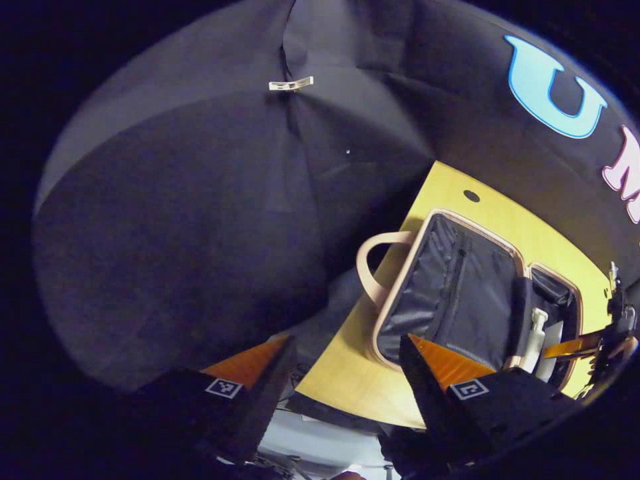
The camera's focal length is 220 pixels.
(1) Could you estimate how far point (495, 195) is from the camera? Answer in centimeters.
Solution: 50.5 centimeters
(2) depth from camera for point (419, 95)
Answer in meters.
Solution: 0.388 meters
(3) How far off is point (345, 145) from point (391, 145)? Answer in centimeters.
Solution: 14.9 centimeters
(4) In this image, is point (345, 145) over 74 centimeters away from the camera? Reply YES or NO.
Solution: NO
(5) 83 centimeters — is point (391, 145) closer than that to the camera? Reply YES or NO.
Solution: YES
